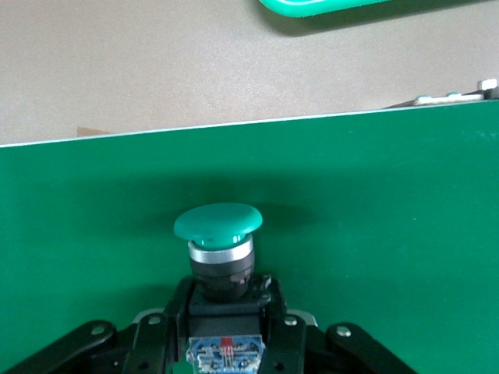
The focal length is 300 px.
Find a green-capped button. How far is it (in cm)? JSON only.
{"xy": [215, 226], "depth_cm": 13.0}
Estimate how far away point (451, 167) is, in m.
0.142
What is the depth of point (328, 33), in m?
0.200
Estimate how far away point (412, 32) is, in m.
0.198
